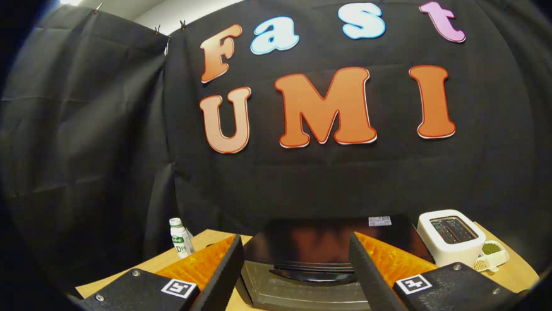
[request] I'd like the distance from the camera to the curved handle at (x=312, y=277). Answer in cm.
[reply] 23.7 centimetres
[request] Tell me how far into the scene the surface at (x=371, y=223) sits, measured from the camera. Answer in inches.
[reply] 14.6 inches
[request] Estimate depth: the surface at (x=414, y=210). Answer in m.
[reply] 0.557 metres
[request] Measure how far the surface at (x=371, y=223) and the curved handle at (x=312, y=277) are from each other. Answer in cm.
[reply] 20.1 centimetres
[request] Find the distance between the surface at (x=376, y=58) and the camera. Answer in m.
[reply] 0.581 metres
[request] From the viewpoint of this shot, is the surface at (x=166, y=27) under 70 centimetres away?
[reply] no
